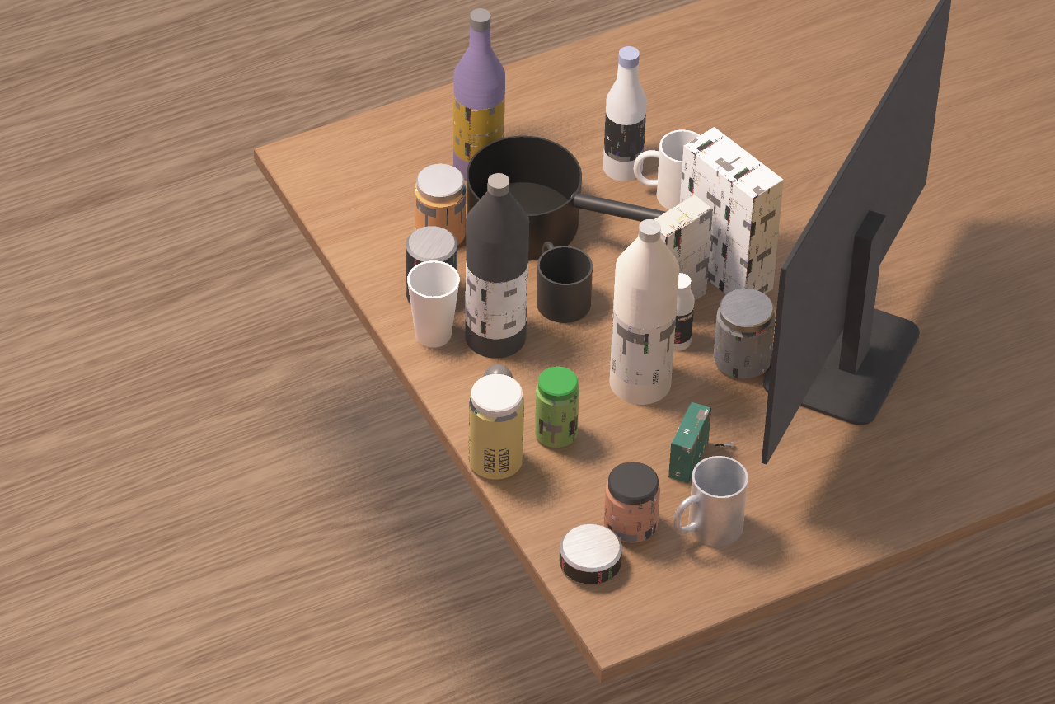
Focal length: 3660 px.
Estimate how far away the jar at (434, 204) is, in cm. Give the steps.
Actual span ≈ 7.3 cm
Opposite edges: (414, 204), (465, 204)
Apparent span = 465 − 414 = 51 px
Distance = focal length × actual span / apparent span = 3660 × 7.3 / 51 = 523.9 cm
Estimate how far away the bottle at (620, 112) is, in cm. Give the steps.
Actual span ≈ 5.8 cm
Opposite edges: (606, 112), (645, 114)
Apparent span = √((645 − 606)² + (114 − 112)²) = 39 px
Distance = focal length × actual span / apparent span = 3660 × 5.8 / 39 = 544.3 cm
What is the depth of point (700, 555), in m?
4.999
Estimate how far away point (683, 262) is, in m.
5.243
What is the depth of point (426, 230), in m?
5.263
